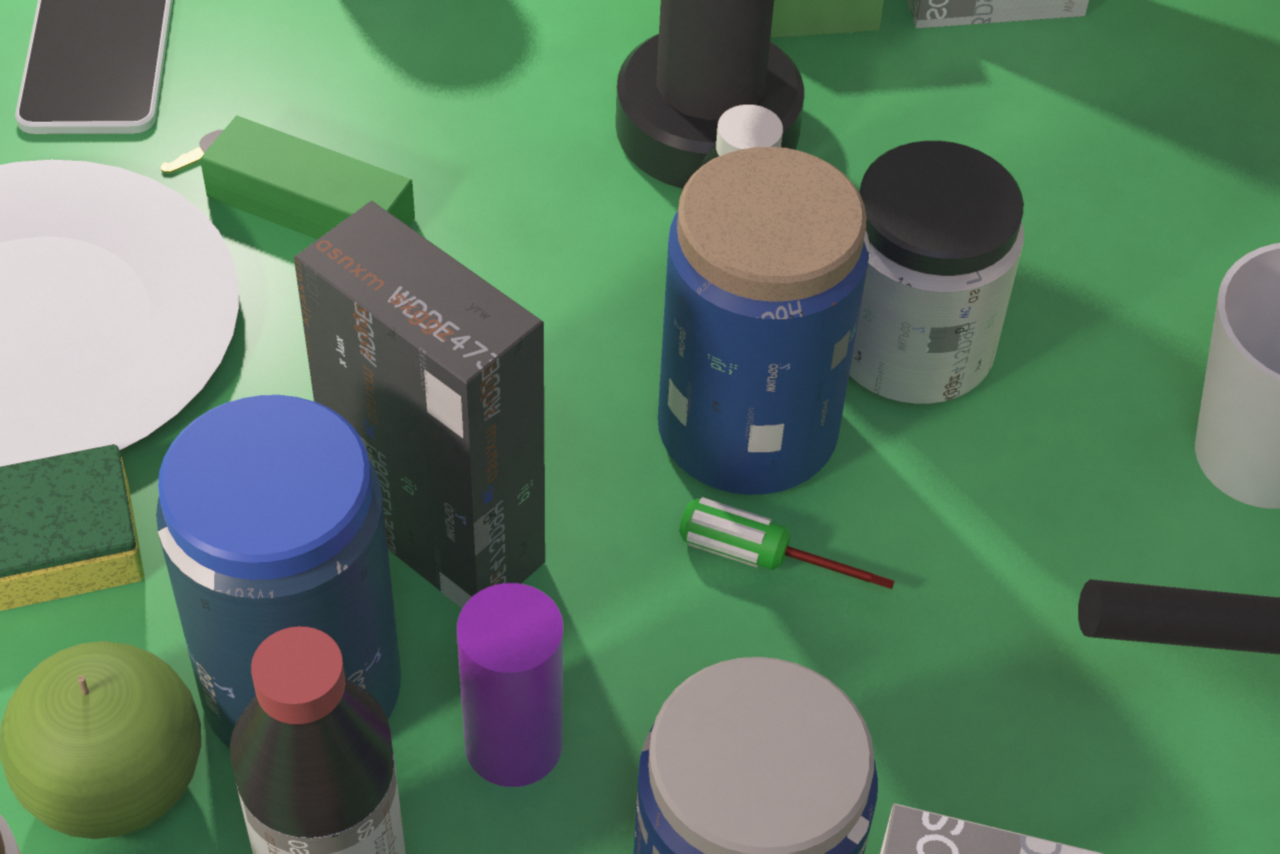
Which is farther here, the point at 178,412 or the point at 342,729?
the point at 178,412

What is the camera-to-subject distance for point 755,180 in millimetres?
890

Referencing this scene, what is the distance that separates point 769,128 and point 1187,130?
0.27 m

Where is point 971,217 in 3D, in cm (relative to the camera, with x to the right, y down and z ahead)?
(14.5, -9.2, 93.9)

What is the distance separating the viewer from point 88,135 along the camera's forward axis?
110.0cm

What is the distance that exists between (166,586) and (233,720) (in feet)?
0.34

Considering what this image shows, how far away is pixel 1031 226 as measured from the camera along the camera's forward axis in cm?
108.1

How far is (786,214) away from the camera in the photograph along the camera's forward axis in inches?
34.59

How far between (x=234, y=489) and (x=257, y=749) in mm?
101

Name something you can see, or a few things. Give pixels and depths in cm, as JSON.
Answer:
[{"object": "screwdriver", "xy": [753, 540], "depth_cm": 93.3}]

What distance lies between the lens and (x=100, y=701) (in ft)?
2.67

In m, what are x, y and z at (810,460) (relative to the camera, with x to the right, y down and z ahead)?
(0.076, 0.015, 0.959)

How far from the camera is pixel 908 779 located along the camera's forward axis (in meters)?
0.88

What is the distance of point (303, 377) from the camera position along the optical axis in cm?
100.6

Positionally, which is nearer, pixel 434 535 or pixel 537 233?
pixel 434 535

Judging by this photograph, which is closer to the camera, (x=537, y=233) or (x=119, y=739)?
(x=119, y=739)

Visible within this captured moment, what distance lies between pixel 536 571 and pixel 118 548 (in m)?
0.18

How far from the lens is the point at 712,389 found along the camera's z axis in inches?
36.01
